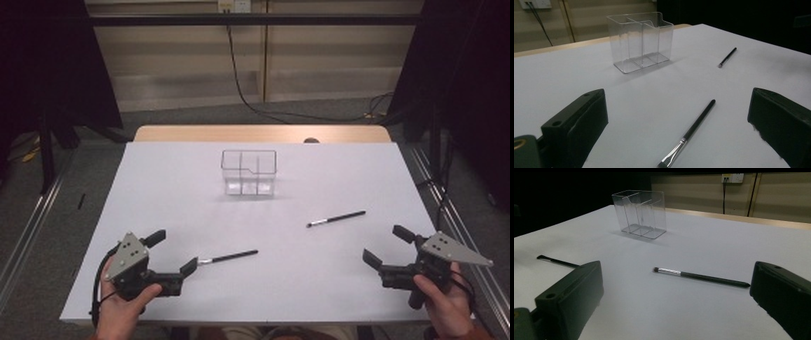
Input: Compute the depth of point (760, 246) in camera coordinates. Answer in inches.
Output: 11.9 inches
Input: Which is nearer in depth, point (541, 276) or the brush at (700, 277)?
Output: the brush at (700, 277)
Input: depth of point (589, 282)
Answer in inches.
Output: 2.9 inches
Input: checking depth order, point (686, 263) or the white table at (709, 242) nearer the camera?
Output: point (686, 263)
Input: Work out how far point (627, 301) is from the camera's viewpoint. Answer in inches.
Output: 8.7 inches
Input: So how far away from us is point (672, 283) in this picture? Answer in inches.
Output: 9.5 inches
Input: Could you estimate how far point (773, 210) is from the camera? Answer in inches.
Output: 49.9 inches
